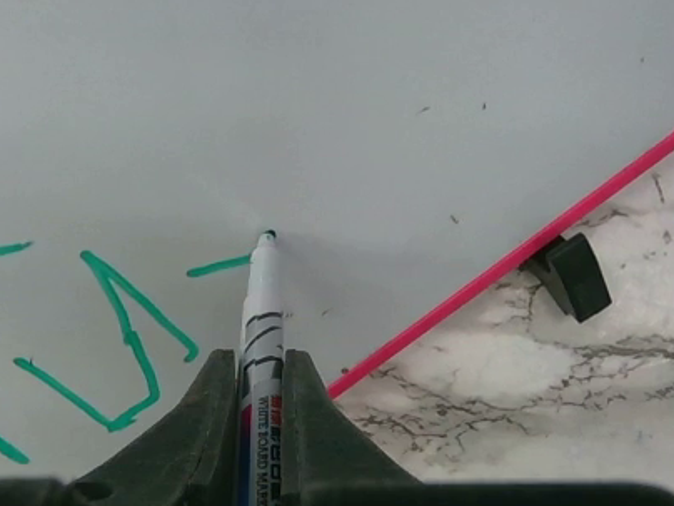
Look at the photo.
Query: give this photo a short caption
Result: gripper drawing with a whiteboard marker
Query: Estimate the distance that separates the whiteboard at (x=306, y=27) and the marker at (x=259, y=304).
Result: 6.7 cm
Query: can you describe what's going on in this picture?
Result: a dark gripper is holding a whiteboard marker against a whiteboard with a pinkish-red edge, and there are some green lines drawn on the left. the board is on a pale, marble-look surface with dark veins. a small black block-like piece sits by the board's edge.
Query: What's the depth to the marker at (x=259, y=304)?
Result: 15.4 cm
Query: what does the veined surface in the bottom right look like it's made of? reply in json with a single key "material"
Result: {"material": "marble or a marble-look material"}
